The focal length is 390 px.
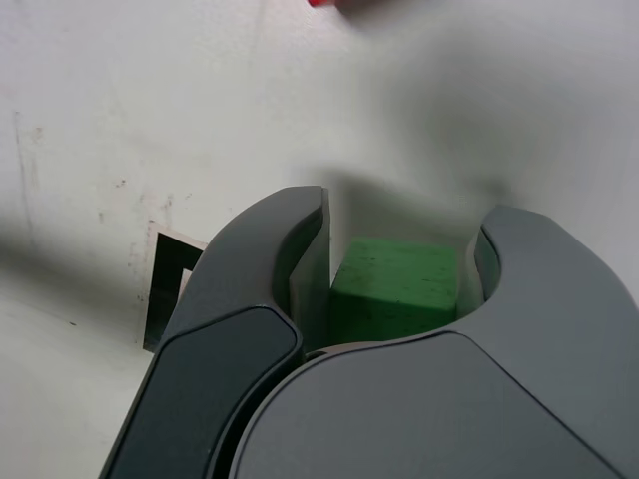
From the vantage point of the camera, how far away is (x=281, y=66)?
152 mm

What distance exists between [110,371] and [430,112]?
0.301m

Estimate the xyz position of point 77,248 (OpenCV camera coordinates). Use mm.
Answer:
(-147, 6, 238)

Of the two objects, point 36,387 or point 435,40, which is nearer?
point 435,40

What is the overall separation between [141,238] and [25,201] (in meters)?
0.073

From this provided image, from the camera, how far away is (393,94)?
0.488 feet

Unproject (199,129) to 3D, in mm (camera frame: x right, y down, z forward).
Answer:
(-53, -50, 175)

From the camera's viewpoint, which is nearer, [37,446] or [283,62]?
[283,62]

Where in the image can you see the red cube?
(321, 3)

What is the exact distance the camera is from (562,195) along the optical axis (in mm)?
155

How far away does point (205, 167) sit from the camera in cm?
18.6

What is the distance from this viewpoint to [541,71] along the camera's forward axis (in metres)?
0.134

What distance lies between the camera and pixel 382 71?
0.476ft

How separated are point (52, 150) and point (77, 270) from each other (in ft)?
0.276

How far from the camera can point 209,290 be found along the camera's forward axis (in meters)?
0.082

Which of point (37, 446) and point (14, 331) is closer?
point (14, 331)

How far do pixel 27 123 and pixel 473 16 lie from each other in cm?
20.9

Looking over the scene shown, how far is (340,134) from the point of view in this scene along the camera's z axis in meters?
0.162
